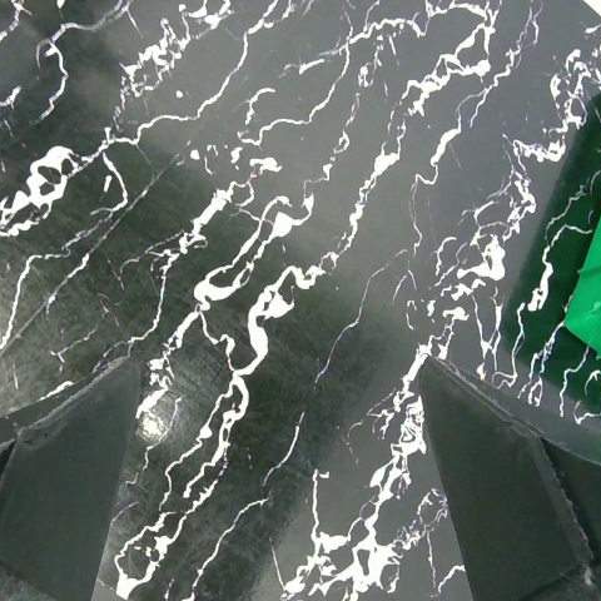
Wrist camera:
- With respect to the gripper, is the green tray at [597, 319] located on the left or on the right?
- Right.
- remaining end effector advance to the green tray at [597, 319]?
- 16.0 centimeters.
